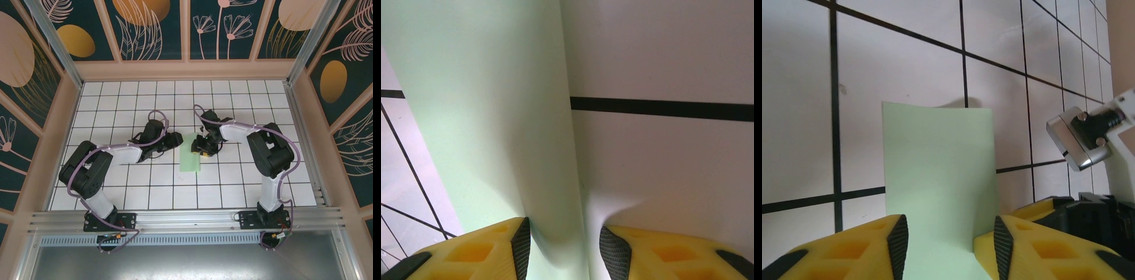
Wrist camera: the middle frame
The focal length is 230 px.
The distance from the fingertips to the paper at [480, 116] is six centimetres.
